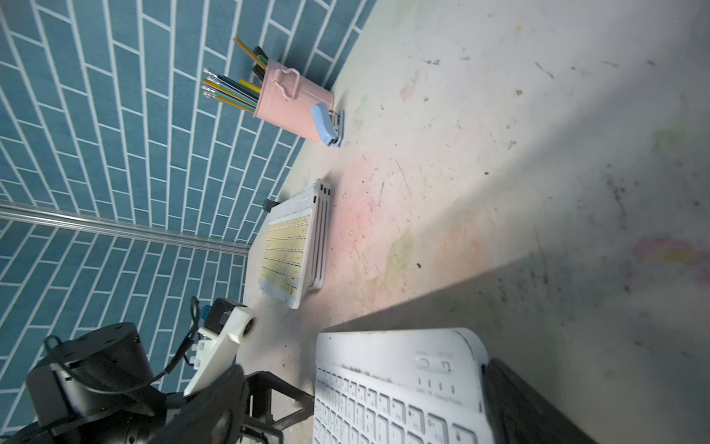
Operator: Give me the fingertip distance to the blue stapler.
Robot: It measures 34.5 cm.
